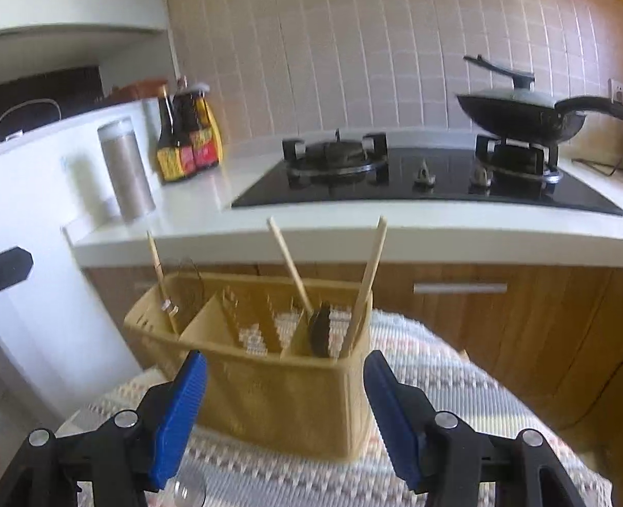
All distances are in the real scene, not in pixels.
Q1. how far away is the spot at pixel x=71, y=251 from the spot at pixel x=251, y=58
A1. 73.1 cm.

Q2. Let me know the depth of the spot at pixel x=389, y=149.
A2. 76.8 cm.

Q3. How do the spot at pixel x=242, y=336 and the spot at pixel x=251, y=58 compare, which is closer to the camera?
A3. The spot at pixel x=242, y=336.

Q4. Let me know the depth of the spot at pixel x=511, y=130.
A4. 49.8 cm.

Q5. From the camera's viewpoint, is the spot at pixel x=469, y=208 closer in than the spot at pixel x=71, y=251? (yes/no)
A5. Yes.

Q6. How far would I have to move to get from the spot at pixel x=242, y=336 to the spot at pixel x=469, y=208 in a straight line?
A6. 34.3 cm.

